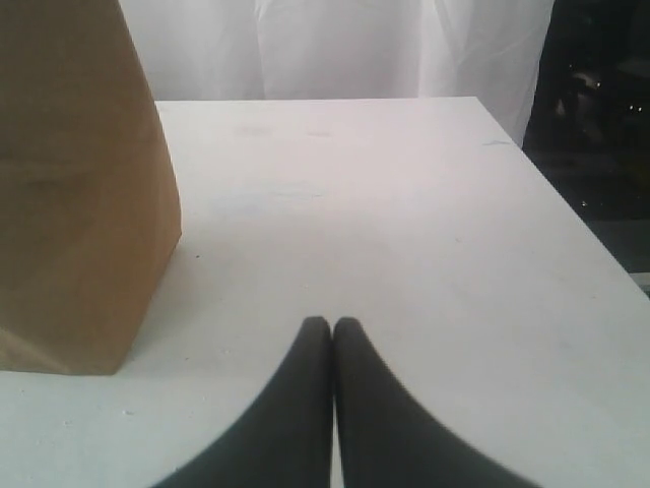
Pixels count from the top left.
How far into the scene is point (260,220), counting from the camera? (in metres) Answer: 0.444 m
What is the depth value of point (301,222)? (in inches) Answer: 17.5 in
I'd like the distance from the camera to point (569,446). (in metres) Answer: 0.278 m
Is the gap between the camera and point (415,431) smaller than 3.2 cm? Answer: no
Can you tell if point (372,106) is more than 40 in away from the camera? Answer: no
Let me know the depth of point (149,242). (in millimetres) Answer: 353 mm
